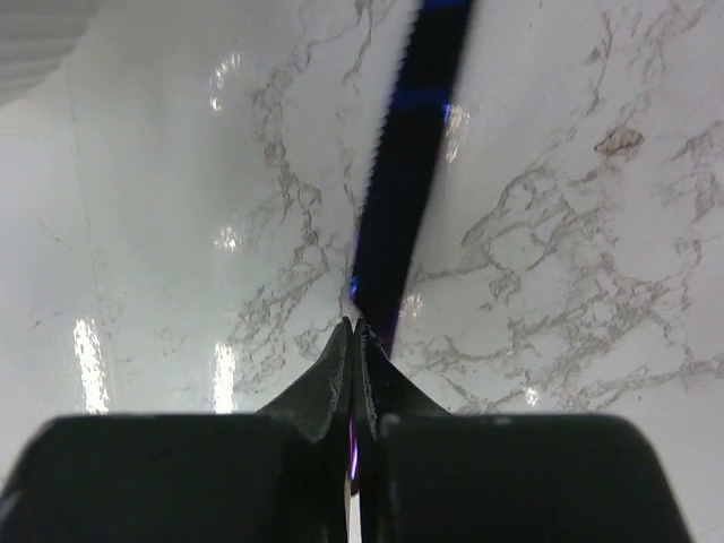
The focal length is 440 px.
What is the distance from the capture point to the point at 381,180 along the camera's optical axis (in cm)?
13.6

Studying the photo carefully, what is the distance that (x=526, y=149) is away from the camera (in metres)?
0.13

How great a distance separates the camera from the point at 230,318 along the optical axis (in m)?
0.16

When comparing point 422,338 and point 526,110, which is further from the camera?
point 422,338

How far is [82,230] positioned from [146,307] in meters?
0.03

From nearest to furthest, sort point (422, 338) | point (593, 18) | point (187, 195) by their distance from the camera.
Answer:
point (593, 18) < point (187, 195) < point (422, 338)

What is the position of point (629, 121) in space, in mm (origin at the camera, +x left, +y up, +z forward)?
(-76, 43, 124)

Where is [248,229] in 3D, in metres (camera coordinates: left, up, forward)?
(0.037, 0.014, 0.146)

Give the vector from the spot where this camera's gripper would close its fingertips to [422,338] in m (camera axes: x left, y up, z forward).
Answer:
(-0.025, -0.003, 0.013)

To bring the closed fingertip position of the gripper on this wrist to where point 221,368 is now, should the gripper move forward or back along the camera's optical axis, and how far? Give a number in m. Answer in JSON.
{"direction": "forward", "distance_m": 0.025}

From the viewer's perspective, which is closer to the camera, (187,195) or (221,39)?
(221,39)

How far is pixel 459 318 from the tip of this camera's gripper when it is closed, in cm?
3.9

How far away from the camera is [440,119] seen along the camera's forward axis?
0.416 ft

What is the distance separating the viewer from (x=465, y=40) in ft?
0.38

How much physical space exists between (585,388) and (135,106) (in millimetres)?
184

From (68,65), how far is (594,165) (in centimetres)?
15.6

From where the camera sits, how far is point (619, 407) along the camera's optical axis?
0.17m

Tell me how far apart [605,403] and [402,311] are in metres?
0.09

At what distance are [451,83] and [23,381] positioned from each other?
20.4cm

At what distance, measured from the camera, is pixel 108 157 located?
0.451 ft

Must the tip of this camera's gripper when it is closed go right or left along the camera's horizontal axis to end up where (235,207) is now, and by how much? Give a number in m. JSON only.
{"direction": "left", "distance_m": 0.038}

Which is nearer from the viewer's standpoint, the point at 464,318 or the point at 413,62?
the point at 413,62

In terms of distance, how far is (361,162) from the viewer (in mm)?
134

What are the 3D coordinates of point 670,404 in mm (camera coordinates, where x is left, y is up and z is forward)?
(-120, -51, 170)

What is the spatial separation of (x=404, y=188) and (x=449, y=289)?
0.128ft

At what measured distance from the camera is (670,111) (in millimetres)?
122

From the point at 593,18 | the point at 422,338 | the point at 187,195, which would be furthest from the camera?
the point at 422,338
